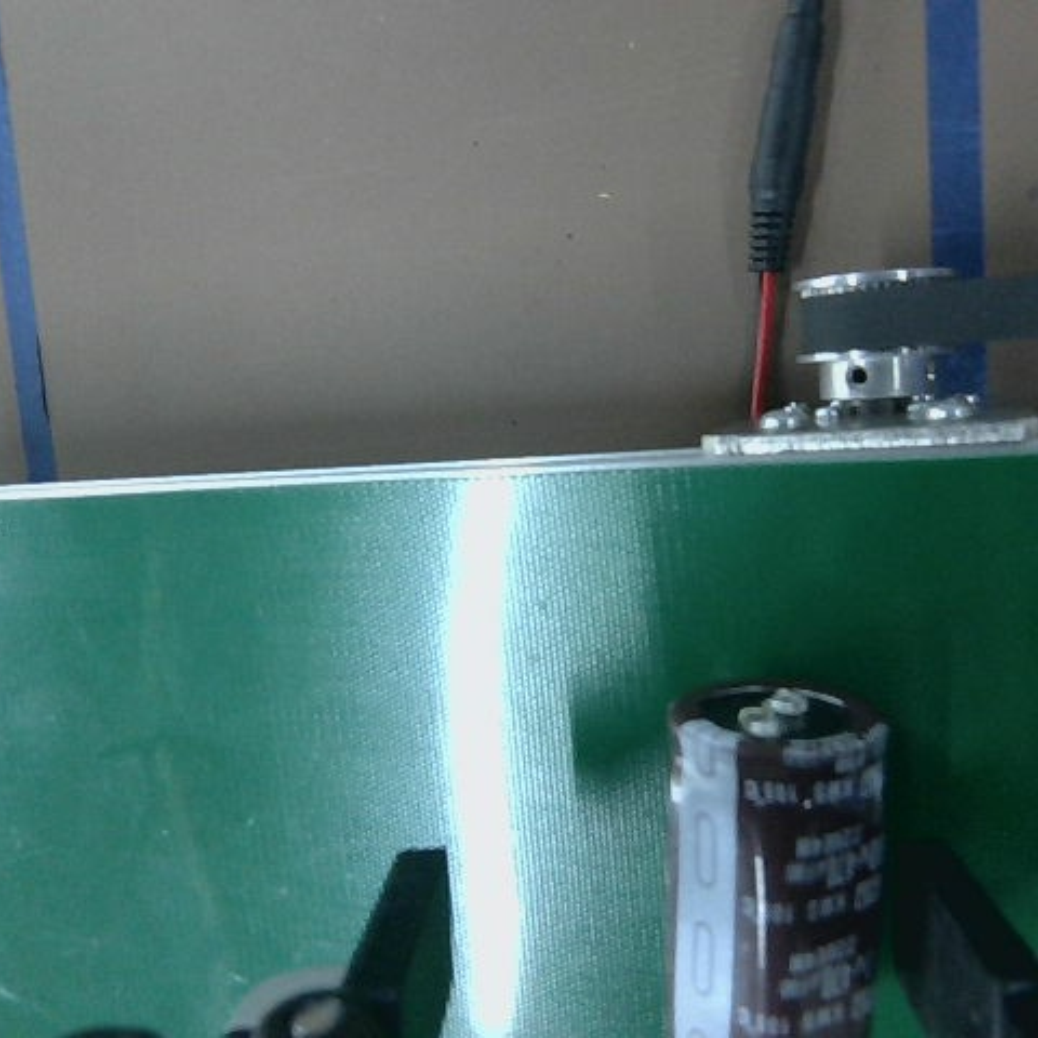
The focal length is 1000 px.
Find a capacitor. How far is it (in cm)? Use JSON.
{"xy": [777, 863], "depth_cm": 13.0}
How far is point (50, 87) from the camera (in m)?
0.260
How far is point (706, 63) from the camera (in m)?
0.211
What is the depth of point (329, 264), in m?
0.243
